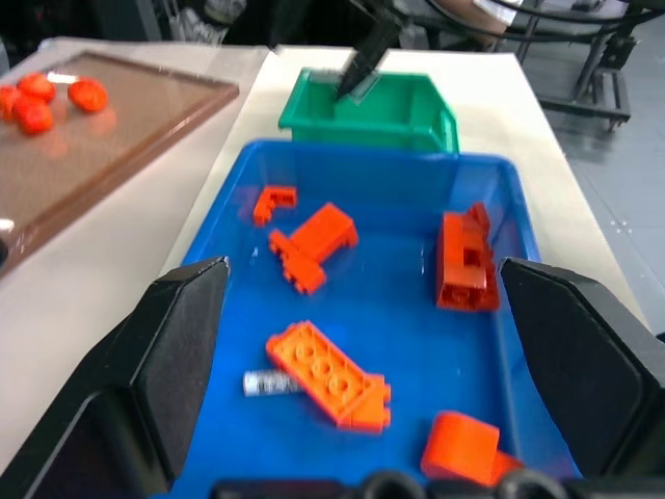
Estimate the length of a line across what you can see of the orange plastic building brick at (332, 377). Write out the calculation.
Real size ≈ 3.0 cm
Endpoints: (312, 399), (350, 360)
Size in pixels = sqrt((350 - 312)^2 + (399 - 360)^2) = 54 px
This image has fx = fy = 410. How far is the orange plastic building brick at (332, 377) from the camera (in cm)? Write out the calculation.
Distance from the camera = focal length * real size / size in pixels = 410 * 3.0 / 54 = 22.8 cm
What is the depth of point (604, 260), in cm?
33.1
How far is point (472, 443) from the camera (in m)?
0.199
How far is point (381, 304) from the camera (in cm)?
29.3
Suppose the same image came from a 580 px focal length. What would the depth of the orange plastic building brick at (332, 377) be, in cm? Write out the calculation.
Distance from the camera = focal length * real size / size in pixels = 580 * 3.0 / 54 = 32.2 cm
